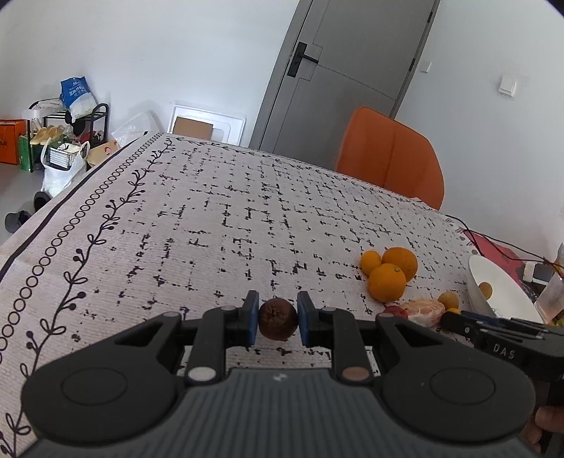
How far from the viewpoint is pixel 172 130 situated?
1.446 metres

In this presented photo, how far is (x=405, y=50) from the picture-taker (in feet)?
4.236

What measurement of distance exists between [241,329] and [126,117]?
181.4cm

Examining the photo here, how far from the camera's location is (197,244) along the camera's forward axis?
21.2 cm

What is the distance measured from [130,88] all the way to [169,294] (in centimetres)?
171.5

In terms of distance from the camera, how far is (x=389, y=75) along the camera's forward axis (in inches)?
55.32

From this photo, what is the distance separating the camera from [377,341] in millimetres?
89

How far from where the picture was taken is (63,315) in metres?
0.118

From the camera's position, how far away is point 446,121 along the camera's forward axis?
1112 mm

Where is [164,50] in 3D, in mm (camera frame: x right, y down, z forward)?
(-696, -1115, 1178)

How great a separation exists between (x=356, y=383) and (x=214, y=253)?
172 mm

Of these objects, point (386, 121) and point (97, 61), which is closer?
point (386, 121)

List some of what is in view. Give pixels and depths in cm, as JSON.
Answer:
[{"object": "small dark brown round fruit", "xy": [277, 323], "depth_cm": 12.7}]

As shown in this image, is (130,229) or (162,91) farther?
(162,91)

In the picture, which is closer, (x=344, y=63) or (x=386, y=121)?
(x=386, y=121)

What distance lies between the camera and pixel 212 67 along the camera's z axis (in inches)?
51.32

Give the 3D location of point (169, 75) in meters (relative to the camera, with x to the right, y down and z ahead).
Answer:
(-0.673, -0.975, 1.287)

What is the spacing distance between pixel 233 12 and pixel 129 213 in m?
1.563
